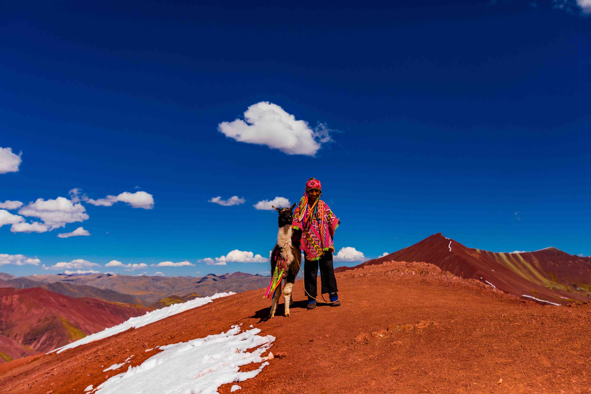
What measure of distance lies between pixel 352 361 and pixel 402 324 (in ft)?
5.16

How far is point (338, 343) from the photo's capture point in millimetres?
5340

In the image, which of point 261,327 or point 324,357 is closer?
point 324,357

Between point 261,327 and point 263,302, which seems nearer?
point 261,327

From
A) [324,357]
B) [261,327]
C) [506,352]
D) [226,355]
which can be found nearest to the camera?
[506,352]

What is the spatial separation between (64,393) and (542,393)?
31.2ft

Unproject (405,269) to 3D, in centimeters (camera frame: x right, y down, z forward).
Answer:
(526, 346, 1441)

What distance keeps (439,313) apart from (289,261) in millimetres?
3651

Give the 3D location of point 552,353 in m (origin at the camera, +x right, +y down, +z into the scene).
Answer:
(3.22, 1.97, 3.76)

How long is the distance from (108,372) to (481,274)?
1840 centimetres

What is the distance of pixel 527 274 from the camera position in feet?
86.4

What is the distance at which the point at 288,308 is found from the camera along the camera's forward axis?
305 inches

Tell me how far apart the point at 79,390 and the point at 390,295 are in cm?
836

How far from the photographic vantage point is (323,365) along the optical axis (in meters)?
4.60

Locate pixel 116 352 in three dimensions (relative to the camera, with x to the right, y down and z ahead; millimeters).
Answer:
(-5929, 5149, 9961)

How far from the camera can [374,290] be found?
9977 millimetres

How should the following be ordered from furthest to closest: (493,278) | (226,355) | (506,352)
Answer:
(493,278)
(226,355)
(506,352)

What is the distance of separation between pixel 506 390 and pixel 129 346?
35.7 feet

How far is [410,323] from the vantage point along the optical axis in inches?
223

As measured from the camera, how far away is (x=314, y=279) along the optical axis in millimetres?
8375

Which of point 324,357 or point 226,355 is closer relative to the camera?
point 324,357

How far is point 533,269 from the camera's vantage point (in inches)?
1061

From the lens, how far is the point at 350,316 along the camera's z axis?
6.77 metres
